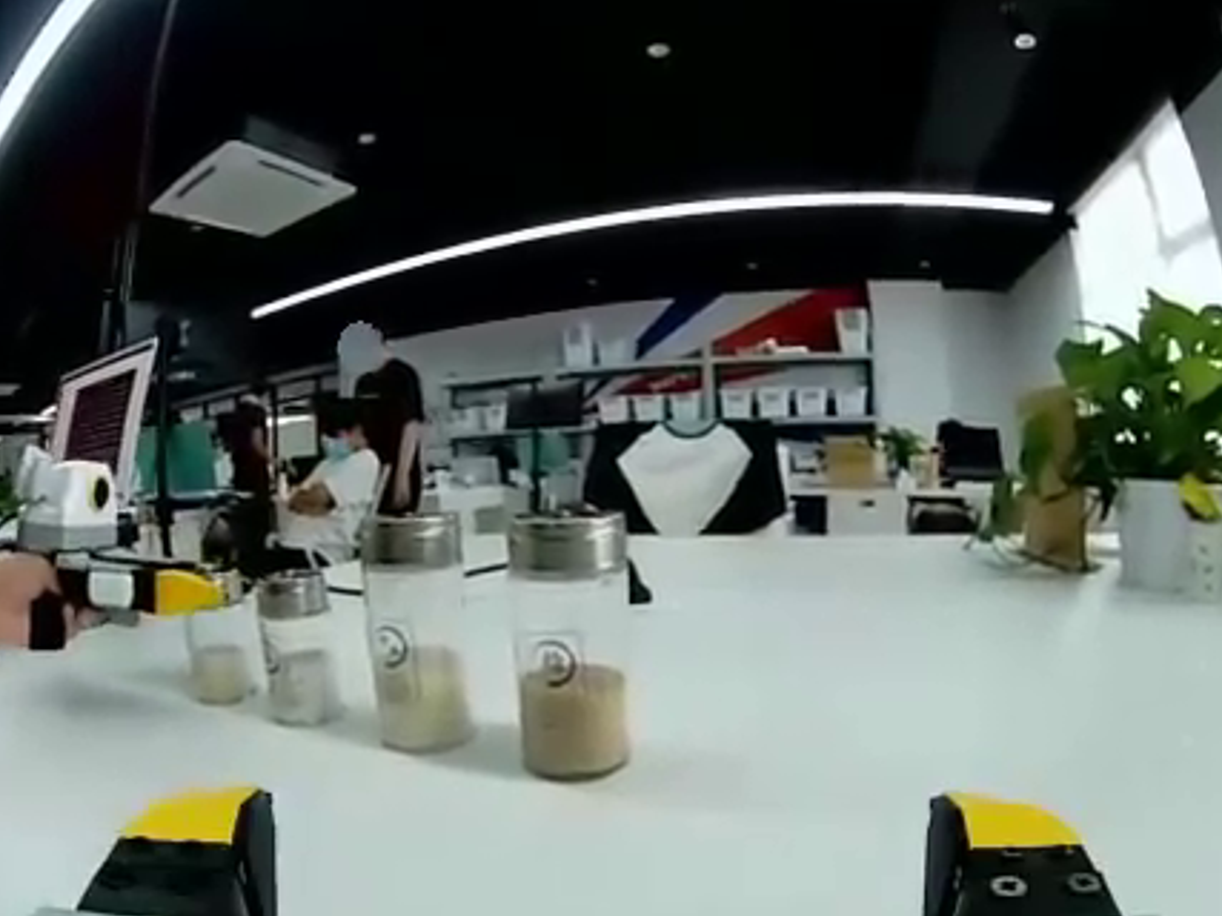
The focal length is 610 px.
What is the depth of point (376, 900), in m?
0.18
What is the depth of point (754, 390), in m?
4.69
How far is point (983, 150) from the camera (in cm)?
246.9
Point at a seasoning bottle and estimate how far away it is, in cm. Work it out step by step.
Pixel: (570, 608)
Endpoints: (516, 648), (628, 648)
Size in pixels = 628 - 516 = 112 px
Actual size ≈ 5.2 cm
Distance = focal length × actual size / size in pixels = 610 × 5.2 / 112 = 28.3 cm
